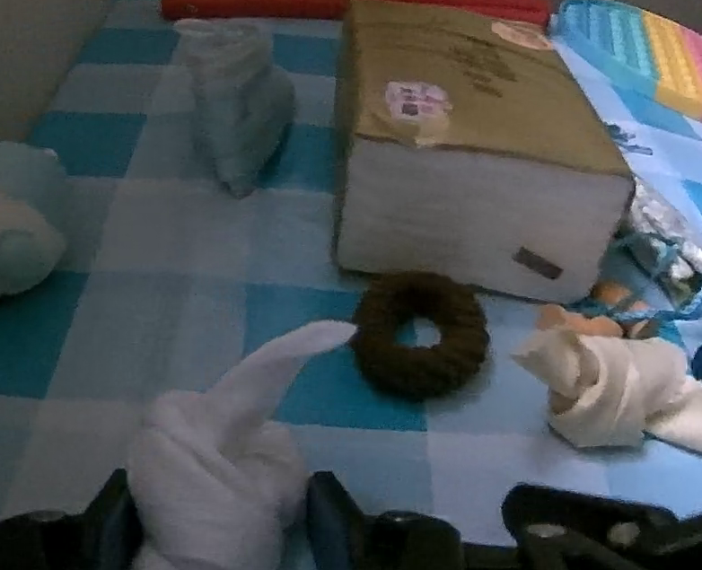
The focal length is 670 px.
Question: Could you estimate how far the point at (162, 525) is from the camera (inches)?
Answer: 4.5 inches

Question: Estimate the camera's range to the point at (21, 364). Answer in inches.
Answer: 7.1 inches

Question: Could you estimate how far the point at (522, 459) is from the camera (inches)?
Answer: 7.3 inches

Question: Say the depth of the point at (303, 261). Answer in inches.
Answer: 9.2 inches

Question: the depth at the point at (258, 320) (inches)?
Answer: 8.3 inches

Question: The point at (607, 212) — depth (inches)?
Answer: 8.2 inches

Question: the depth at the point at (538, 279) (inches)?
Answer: 8.9 inches

